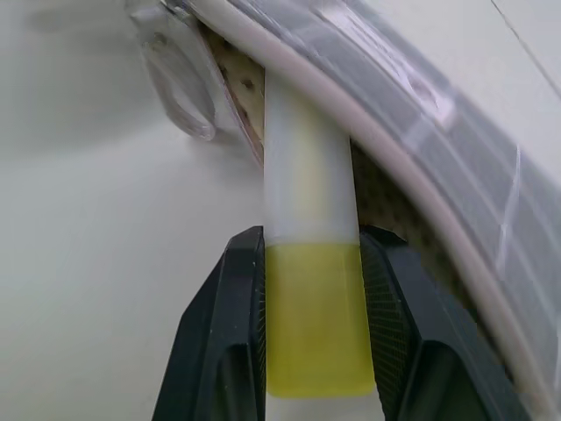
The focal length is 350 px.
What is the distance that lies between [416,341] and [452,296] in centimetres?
1.4

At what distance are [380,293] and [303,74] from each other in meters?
0.051

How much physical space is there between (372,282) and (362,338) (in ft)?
0.045

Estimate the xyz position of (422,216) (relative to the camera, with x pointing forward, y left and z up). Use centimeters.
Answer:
(8.2, -3.5, -0.1)

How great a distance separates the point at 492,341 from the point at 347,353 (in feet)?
0.101

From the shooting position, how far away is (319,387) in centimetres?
7.7

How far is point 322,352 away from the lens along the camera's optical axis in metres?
0.079

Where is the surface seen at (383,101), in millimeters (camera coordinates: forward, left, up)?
(82, -25, 26)

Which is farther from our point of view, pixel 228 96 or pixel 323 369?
pixel 228 96

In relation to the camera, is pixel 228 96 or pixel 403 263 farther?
pixel 228 96

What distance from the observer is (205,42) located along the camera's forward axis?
98 millimetres

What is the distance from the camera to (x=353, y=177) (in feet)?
0.304

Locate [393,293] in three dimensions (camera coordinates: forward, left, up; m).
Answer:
(0.065, -0.022, -0.016)

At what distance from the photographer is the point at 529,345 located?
7.3cm

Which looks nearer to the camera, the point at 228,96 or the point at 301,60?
the point at 301,60

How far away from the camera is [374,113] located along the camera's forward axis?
7.8 centimetres

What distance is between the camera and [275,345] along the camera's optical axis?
82 millimetres

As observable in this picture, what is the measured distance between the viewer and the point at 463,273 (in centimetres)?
7.6

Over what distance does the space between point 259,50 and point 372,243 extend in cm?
5.2

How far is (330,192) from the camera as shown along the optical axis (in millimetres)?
88

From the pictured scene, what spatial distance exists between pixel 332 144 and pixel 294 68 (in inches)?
0.86
